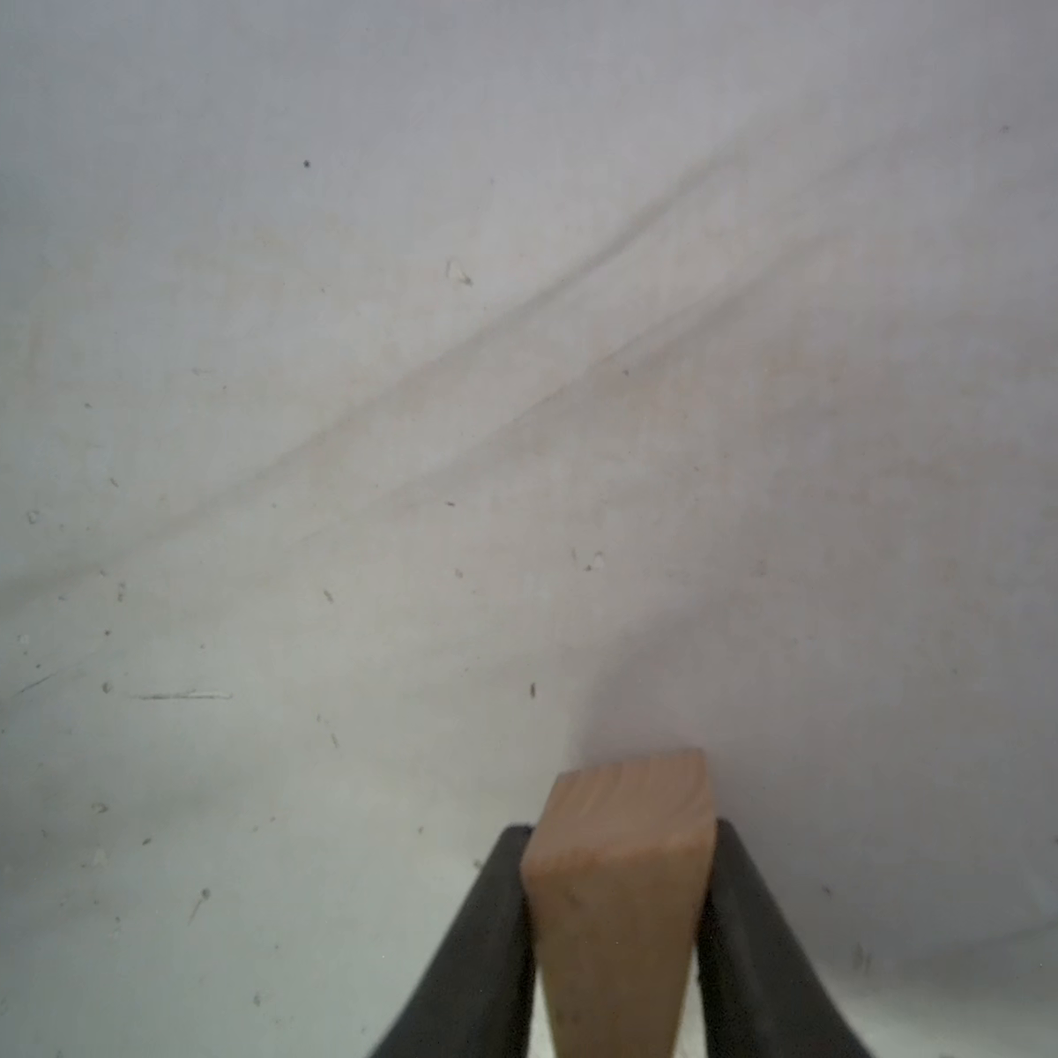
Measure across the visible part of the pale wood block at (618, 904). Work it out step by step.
Physical span ≈ 2.3 cm
Edge pixels: (529, 904), (703, 904)
Span in the image = 703 - 529 = 174 px
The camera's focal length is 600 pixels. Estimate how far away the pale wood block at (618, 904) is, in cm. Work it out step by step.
Depth = focal length · physical span / span in the image = 600 · 2.3 / 174 = 7.9 cm
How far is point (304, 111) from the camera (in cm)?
13.4
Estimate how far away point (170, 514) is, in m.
0.138
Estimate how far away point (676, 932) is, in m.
0.078
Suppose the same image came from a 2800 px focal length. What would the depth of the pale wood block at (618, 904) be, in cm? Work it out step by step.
Depth = focal length · physical span / span in the image = 2800 · 2.3 / 174 = 37.0 cm
